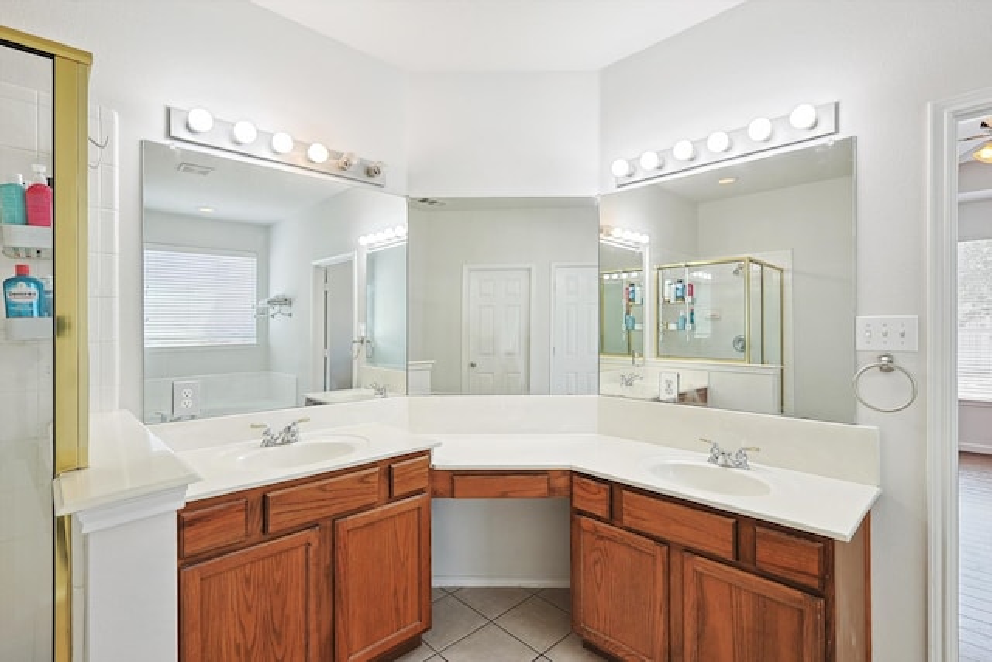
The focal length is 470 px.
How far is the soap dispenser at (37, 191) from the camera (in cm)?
98.5
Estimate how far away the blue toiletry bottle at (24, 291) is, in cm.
107.0
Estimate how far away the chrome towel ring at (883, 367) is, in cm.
161.5
